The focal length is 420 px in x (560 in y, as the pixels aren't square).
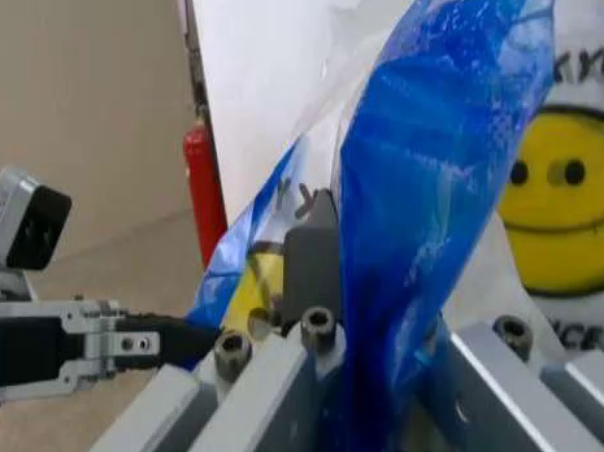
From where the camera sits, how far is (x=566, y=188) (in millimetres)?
331

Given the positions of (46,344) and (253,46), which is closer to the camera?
(46,344)

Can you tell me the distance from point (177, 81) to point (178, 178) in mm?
389

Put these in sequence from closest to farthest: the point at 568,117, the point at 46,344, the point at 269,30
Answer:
1. the point at 46,344
2. the point at 568,117
3. the point at 269,30

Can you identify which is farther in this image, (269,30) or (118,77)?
(118,77)

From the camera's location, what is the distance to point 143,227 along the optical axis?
2.188 meters

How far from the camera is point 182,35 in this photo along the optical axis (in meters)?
2.166

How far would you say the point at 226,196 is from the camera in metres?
0.996

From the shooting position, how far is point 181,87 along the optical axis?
2200 mm

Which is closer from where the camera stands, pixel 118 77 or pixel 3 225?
pixel 3 225

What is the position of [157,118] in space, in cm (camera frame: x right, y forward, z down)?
(-75.1, 216.2, -42.0)

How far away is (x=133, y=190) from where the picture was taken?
7.055ft

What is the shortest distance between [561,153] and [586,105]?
0.101 ft

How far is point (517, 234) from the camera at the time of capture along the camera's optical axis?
35.3 cm

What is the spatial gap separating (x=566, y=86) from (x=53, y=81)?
211.7 centimetres

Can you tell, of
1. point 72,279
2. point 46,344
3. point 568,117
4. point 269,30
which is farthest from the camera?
point 72,279

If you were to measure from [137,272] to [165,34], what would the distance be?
0.986m

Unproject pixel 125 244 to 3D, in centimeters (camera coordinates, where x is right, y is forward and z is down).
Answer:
(-84.6, 199.8, 6.6)

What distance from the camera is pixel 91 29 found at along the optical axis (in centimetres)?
194.4

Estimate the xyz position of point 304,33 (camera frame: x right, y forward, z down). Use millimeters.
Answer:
(4, 627, -218)

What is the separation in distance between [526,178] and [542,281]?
0.064 metres

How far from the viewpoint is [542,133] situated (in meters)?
0.334
